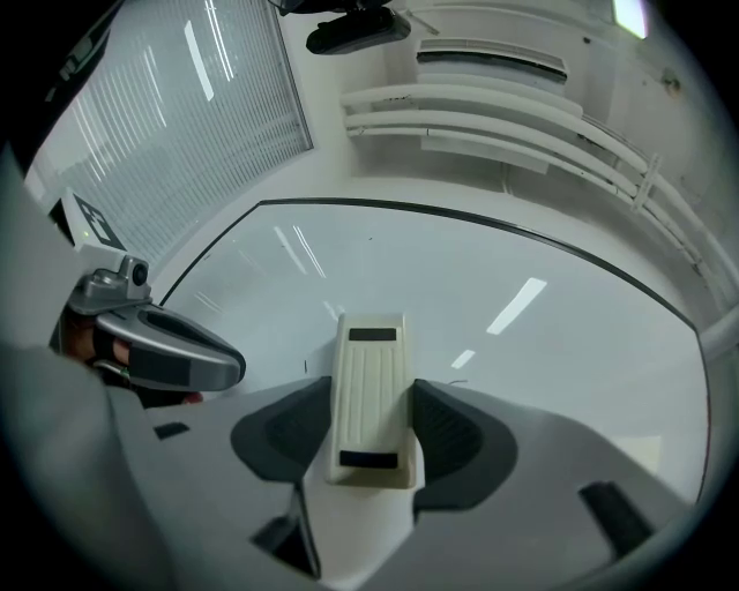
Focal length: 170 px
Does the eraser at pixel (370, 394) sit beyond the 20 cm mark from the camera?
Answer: No.
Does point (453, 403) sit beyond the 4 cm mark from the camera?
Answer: Yes.
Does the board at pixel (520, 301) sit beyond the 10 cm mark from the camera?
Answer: Yes.
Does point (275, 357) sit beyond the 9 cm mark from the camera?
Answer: Yes.
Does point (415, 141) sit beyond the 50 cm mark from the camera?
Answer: Yes.
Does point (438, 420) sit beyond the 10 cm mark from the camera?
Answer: No.
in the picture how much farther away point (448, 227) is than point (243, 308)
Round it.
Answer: Around 3 cm, I think.
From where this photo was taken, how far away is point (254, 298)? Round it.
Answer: It's about 20 cm away.
